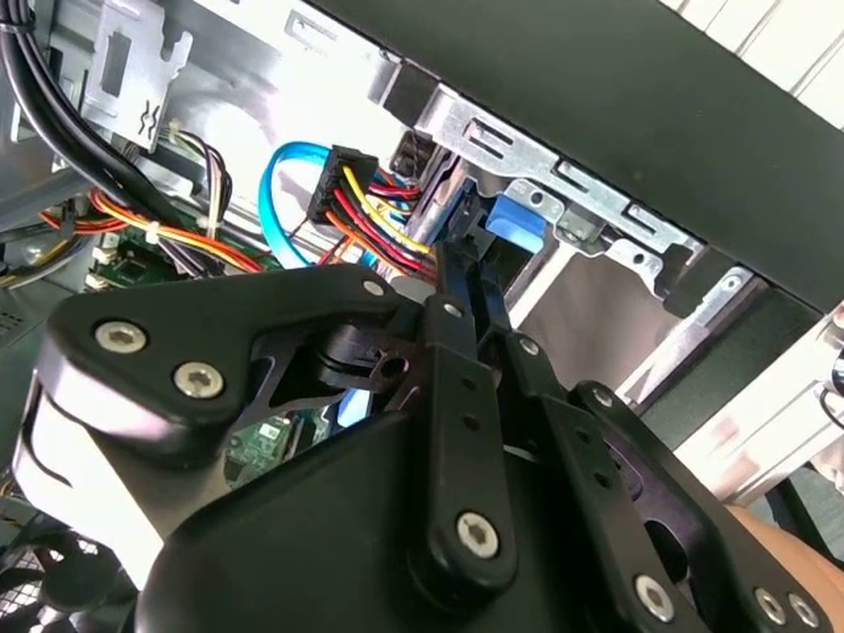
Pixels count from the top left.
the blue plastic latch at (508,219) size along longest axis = 0.015 metres
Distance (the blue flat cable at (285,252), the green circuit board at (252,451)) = 0.287 metres
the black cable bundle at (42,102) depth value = 0.167 metres
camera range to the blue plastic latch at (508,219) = 0.142 metres
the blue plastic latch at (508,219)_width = 0.010 metres
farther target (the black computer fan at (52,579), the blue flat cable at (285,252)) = the black computer fan
